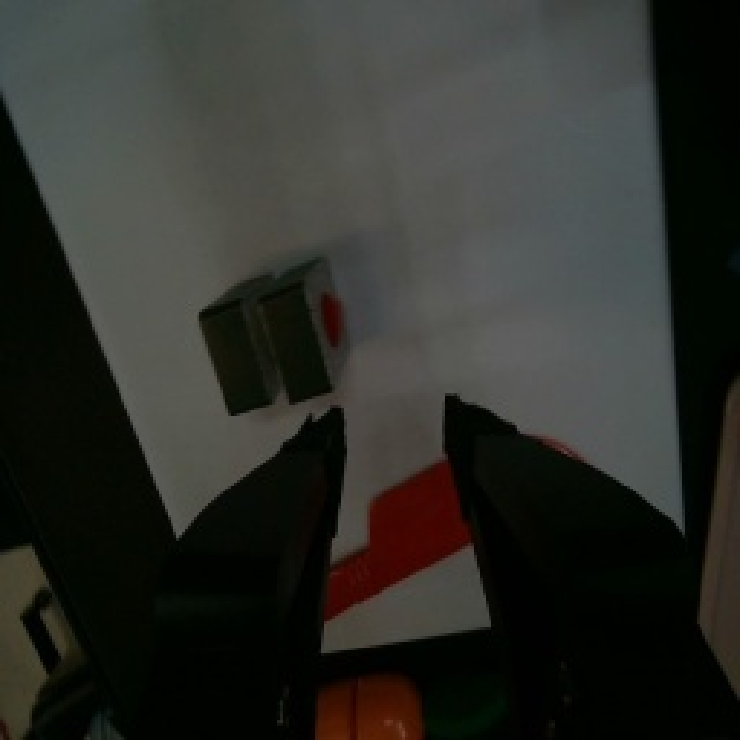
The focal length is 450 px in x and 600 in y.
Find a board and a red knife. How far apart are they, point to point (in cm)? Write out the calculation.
Board: at (463, 174), depth ≈ 18.7 cm
Red knife: at (437, 527), depth ≈ 23.6 cm
Gap in the image plane ≈ 12.2 cm
Depth gap = 23.6 − 18.7 = 4.9 cm
Total distance = √(gap in the image plane² + depth gap²) = √(12.2² + 4.9²) = 13.1 cm
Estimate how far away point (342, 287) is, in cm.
20.8
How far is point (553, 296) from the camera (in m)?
0.196
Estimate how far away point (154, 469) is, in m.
0.253
